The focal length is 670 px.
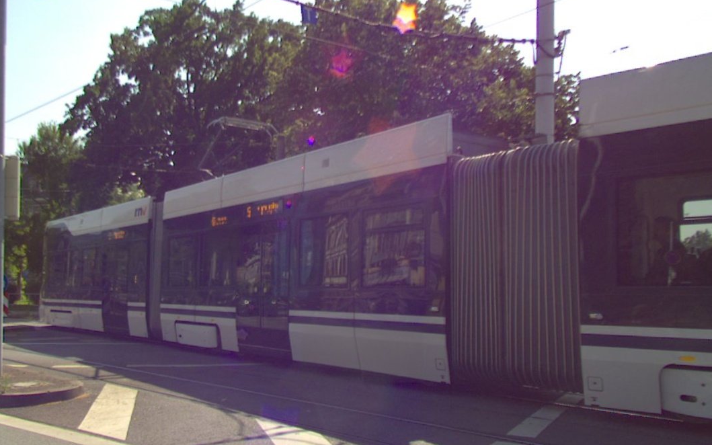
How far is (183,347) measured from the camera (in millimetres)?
14253

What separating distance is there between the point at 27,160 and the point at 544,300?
216 ft

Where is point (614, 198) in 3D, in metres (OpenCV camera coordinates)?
(2.63, -0.23, 7.45)

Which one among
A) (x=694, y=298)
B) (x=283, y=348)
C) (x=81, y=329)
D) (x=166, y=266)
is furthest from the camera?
(x=81, y=329)

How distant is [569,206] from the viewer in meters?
7.74

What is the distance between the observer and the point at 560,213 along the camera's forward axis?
25.6 ft

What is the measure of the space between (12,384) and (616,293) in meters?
7.76

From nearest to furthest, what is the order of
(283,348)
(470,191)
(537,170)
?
(537,170) < (470,191) < (283,348)

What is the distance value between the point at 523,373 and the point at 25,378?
26.0 ft

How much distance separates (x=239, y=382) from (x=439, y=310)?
3.64m

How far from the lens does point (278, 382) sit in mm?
10538

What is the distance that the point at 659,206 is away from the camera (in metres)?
7.05

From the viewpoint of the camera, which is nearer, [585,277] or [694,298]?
[694,298]

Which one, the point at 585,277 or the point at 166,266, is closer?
the point at 585,277

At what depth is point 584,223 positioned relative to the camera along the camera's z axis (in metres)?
7.63

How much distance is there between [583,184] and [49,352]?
13165 mm

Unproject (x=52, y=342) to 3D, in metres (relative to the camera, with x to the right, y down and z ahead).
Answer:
(-8.93, 3.41, 18.55)

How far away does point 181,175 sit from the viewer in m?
39.8

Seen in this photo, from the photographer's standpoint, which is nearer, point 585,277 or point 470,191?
point 585,277

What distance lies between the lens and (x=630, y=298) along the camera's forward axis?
727 cm

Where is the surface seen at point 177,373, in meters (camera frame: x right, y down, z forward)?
(-3.18, 2.62, 11.57)

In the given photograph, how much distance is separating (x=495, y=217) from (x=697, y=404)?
2.86 m

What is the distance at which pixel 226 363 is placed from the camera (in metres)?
13.3
